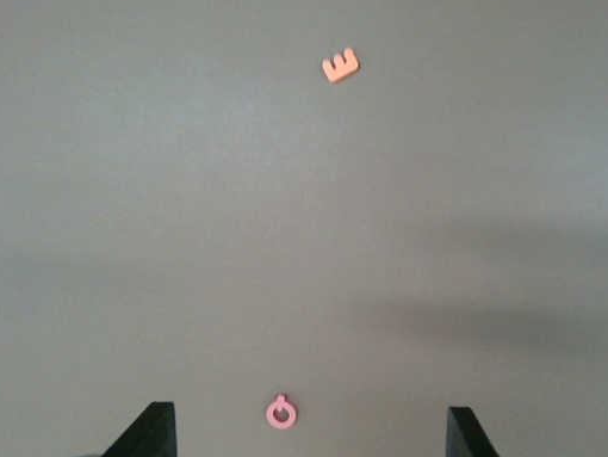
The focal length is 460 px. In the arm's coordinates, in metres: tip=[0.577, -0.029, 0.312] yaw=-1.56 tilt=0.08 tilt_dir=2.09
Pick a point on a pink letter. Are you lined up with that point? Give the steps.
Pink letter: at (280, 413)
Spot straight below the gripper: (354, 273)
Error right in the image ≈ -0.084 m
Error up in the image ≈ -0.158 m
Image right, in the arm's axes = (cos(yaw), sin(yaw)) = (cos(-1.56), sin(-1.56)) = (0.011, -1.000)
Image up, in the arm's axes = (-sin(yaw), cos(yaw)) = (1.000, 0.011)
Move = error right × image right + error up × image up = -0.084 × (0.011, -1.000) + (-0.158) × (1.000, 0.011) = (-0.159, 0.082) m
Goal = tip + move = (0.577, -0.029) + (-0.159, 0.082) = (0.418, 0.053) m
Length of the move = √((-0.159)² + 0.082²) = 0.179 m
Lined up (within 0.02 m)? 0.179 ≥ 0.02, so no
